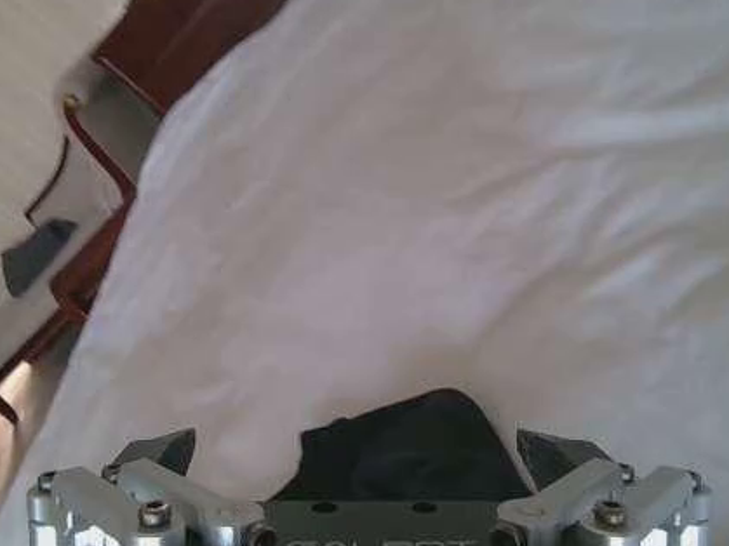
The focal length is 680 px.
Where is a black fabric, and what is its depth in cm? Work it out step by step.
Location: (25, 259)
Endpoints: (6, 281), (60, 219)
Size in pixels = √((60 − 6)² + (281 − 219)²) = 82 px
True size ≈ 42.4 cm
Depth = focal length × true size / size in pixels = 680 × 42.4 / 82 = 351.6 cm
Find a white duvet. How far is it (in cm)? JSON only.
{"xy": [547, 159], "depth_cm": 37.5}
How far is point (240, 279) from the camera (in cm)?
58.1
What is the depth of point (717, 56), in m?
0.322
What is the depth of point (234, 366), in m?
0.496
